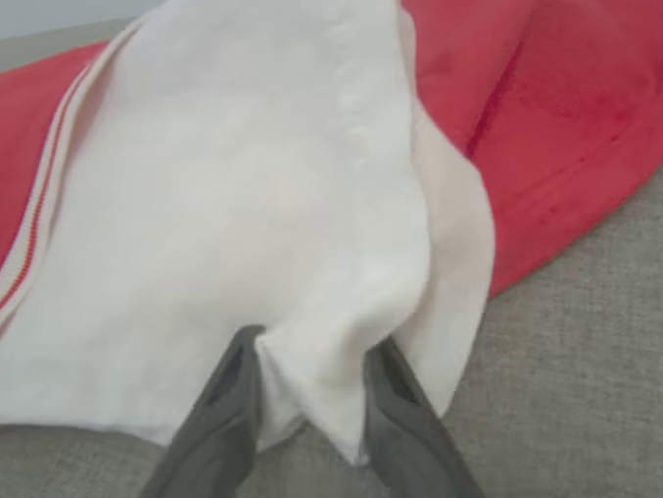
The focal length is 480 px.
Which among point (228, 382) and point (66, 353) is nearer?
point (228, 382)

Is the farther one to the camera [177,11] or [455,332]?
[177,11]

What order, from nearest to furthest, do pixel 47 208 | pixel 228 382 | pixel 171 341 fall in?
pixel 228 382, pixel 171 341, pixel 47 208

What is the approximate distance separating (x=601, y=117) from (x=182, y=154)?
10.2 centimetres

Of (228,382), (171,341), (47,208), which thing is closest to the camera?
(228,382)

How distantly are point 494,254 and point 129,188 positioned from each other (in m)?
0.090

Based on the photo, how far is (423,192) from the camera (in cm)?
10.0

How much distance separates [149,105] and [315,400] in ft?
0.291

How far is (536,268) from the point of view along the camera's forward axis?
0.112 m

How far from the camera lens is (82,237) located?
12.4cm

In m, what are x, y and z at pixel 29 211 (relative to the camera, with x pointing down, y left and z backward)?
(-0.010, 0.083, -0.133)

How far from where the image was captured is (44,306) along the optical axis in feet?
0.392

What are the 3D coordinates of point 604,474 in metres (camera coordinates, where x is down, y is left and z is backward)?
(0.040, -0.049, -0.079)

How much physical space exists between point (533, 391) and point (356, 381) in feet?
0.117

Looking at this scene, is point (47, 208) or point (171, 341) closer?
point (171, 341)

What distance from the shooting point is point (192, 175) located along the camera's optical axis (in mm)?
119

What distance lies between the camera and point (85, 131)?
135 millimetres

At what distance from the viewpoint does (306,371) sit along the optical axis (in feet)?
0.299

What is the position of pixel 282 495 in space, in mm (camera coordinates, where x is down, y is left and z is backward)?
(51, 10, -93)

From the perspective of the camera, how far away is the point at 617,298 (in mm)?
101

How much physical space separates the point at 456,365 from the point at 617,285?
0.131 ft

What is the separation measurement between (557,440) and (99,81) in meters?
0.141

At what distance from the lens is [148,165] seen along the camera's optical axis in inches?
4.91
